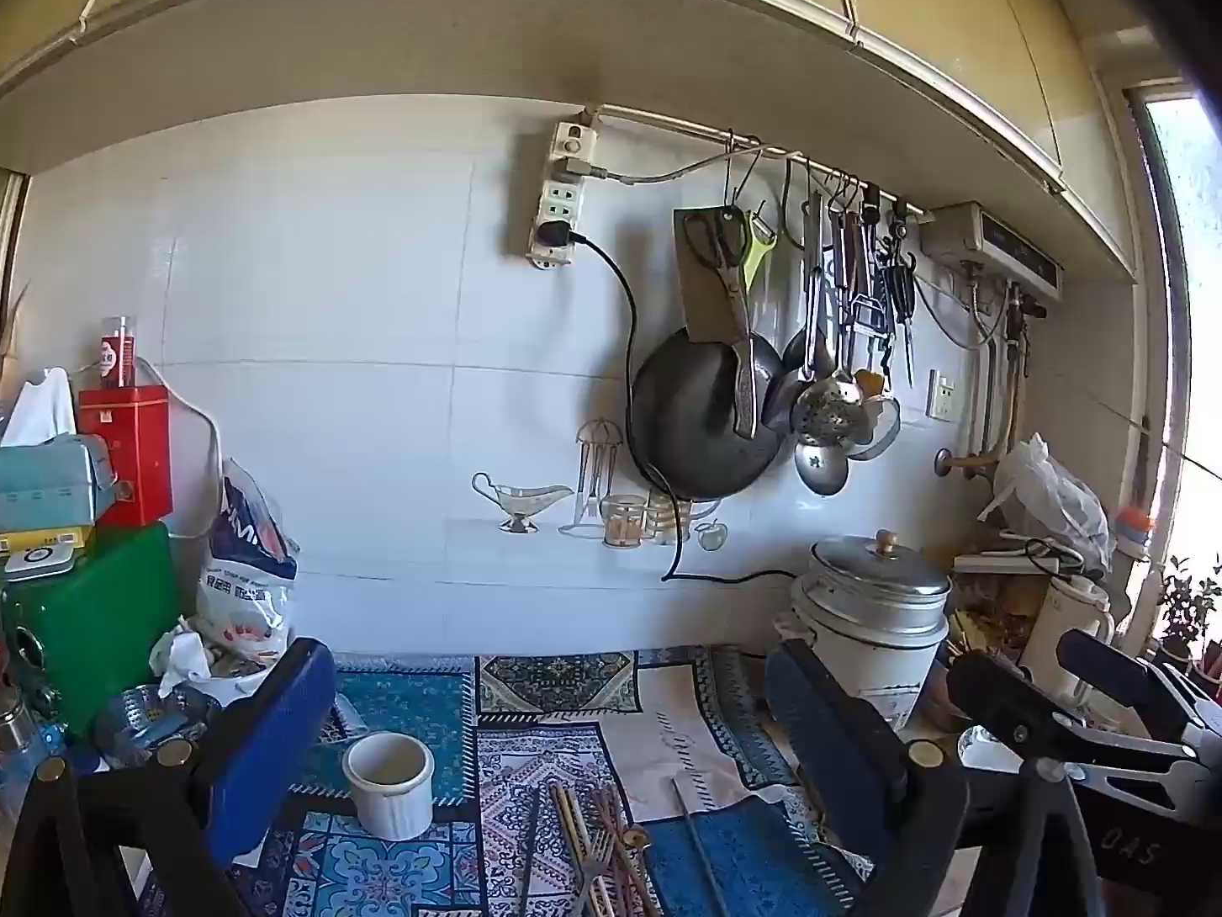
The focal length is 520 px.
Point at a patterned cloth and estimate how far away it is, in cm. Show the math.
Pixel: (574, 681)
Endpoints: (479, 687), (637, 682)
Size in pixels = sqrt((637 - 479)^2 + (687 - 682)^2) = 158 px
Physical size: about 24.2 cm
Distance = focal length * physical size / size in pixels = 520 * 24.2 / 158 = 79.6 cm
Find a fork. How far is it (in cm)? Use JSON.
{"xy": [598, 860], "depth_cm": 44.4}
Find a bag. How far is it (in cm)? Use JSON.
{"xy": [243, 601], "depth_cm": 55.8}
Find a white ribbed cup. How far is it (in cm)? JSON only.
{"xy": [388, 769], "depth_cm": 47.8}
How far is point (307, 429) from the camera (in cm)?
63.3
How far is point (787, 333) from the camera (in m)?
0.675
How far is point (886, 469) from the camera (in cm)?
76.0
